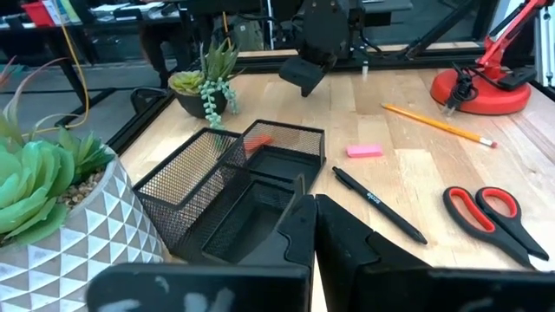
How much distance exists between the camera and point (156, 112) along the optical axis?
1.817 ft

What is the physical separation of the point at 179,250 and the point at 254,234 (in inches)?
3.02

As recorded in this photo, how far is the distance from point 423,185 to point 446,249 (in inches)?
3.66

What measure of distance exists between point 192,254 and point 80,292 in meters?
0.093

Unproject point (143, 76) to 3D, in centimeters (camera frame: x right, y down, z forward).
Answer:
(-149.3, -90.0, 305.2)

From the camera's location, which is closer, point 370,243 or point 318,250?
point 370,243

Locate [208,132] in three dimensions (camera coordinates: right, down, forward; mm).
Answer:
(-76, -28, 297)

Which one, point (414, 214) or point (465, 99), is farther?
point (465, 99)

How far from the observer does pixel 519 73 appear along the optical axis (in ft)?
1.491

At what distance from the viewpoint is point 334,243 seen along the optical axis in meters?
0.072

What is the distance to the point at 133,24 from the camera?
5.819ft

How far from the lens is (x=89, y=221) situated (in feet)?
0.623

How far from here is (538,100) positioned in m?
0.474

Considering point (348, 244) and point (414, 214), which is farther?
point (414, 214)

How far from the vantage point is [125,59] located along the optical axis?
343.4cm

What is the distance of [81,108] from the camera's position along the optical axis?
2498mm

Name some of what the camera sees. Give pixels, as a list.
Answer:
- black mesh organizer (234, 195)

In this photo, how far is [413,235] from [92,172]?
298 millimetres
